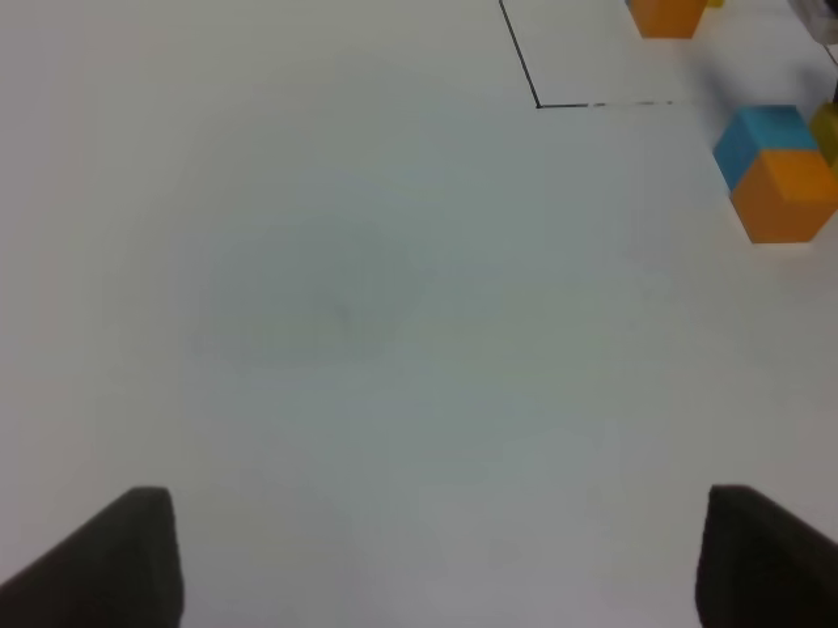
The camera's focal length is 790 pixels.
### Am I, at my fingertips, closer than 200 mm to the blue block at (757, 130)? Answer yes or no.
No.

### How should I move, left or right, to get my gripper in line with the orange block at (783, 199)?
Right.

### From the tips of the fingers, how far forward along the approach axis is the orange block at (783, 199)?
0.334 m.

